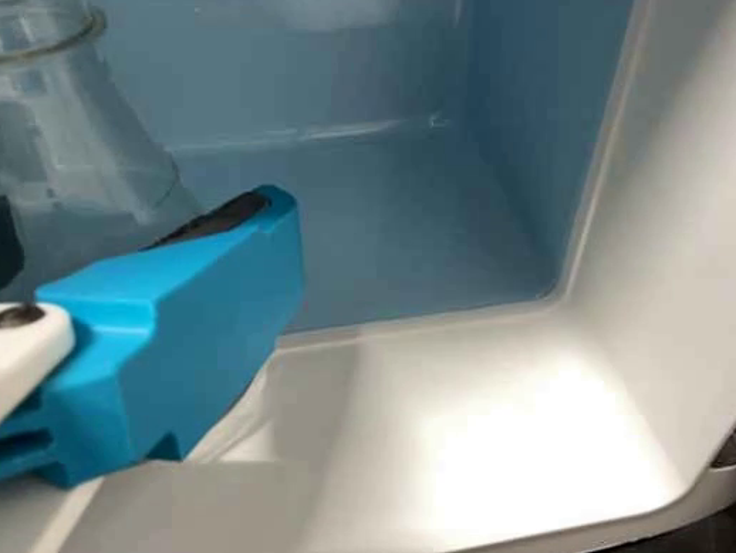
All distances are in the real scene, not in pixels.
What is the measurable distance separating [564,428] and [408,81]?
0.612 feet

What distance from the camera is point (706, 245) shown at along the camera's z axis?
0.149 m

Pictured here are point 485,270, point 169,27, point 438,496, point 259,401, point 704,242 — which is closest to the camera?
point 704,242

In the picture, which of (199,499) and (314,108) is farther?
(314,108)

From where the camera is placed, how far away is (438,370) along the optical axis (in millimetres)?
200

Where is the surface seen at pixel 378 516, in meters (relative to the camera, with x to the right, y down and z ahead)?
(0.003, 0.065, 0.169)

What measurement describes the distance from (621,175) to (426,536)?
0.118 metres

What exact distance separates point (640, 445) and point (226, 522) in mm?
119

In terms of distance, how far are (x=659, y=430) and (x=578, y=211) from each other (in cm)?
7.5

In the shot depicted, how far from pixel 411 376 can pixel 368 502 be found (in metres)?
0.043

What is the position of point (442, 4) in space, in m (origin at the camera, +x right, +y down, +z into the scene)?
(0.034, -0.122, 0.280)

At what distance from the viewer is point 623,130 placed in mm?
179

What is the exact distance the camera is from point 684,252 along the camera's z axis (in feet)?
0.520

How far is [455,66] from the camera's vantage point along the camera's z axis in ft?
0.977

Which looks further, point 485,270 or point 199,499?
point 485,270

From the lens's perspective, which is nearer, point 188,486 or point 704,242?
point 704,242

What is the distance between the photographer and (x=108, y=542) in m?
0.166

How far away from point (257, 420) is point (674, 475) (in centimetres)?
12.0

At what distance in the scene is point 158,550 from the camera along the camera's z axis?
16.4cm

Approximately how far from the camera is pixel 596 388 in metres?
0.194

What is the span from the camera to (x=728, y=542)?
180mm

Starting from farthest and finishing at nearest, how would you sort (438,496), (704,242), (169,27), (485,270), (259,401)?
(169,27)
(485,270)
(259,401)
(438,496)
(704,242)

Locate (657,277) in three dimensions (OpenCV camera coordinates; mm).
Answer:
(81, 0, 171)
